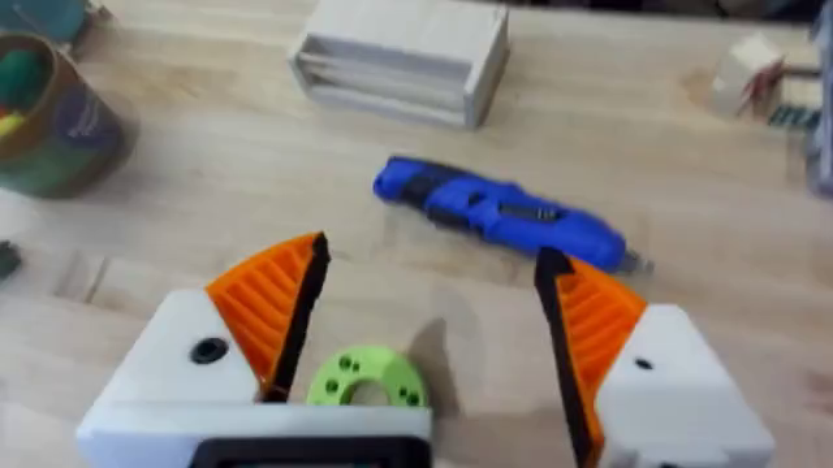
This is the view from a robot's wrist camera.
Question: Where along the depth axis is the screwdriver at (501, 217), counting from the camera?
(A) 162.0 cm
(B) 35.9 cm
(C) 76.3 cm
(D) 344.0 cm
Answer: B

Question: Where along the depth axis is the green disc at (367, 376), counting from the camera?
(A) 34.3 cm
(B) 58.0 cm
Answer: A

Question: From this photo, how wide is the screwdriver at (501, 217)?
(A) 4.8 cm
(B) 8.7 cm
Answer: A

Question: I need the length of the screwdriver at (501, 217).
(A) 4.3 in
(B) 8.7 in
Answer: B

